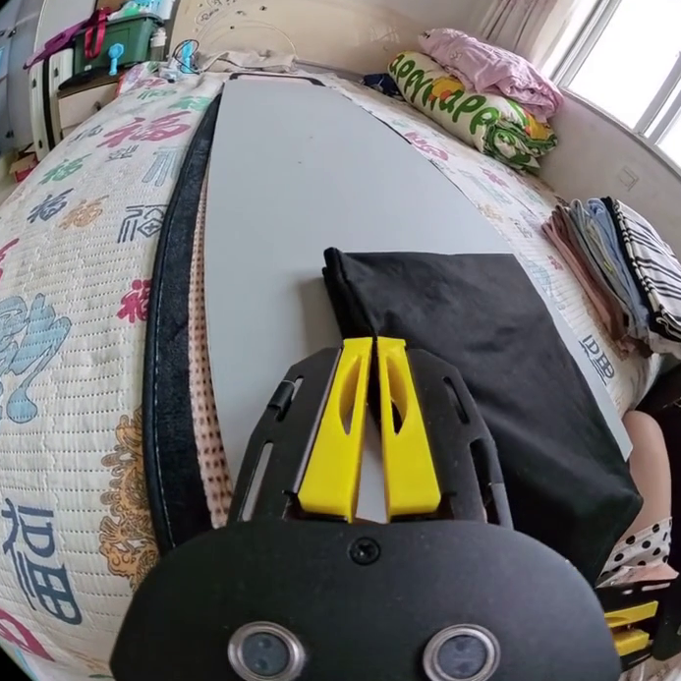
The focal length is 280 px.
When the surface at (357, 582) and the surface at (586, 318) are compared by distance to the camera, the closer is the surface at (357, 582).
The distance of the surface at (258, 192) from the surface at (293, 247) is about 11.4 centimeters.
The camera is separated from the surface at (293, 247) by 27.3 centimeters.
